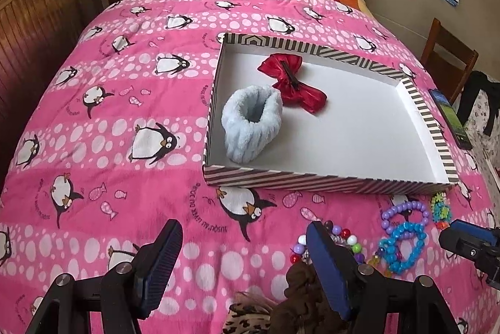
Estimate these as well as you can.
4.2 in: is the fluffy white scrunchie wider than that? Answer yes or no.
No
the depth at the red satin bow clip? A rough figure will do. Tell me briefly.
The red satin bow clip sits about 11 in away.
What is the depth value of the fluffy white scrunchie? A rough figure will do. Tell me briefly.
Somewhere near 8 in.
